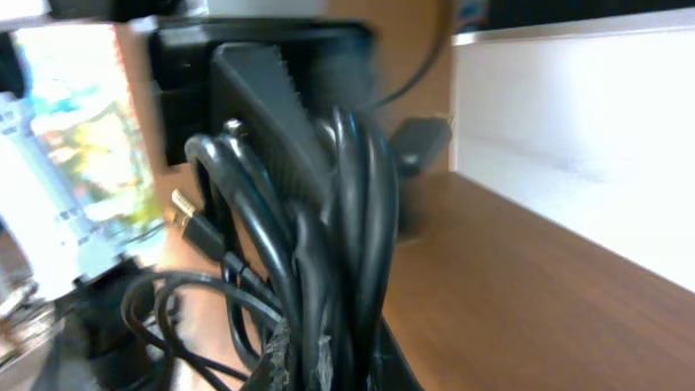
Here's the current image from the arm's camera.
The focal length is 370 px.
From where this photo was taken, how far away is point (481, 85)?
A) 1592mm
B) 581mm
C) 961mm
D) 2635mm
C) 961mm
Who is nearer to the camera, point (559, 127) or point (36, 156)?
A) point (36, 156)
B) point (559, 127)
A) point (36, 156)
Range to point (124, 164)?
A) 2486mm
B) 1693mm
A) 2486mm
From the camera's point of view, which is nearer: point (482, 357) or point (195, 67)?
A) point (482, 357)
B) point (195, 67)
B) point (195, 67)
Tell me the distance between the camera and point (576, 307).
A) 309mm
B) 539mm
B) 539mm
Point (36, 156) from point (482, 357), distance?
A) 538mm
B) 957mm
A) 538mm
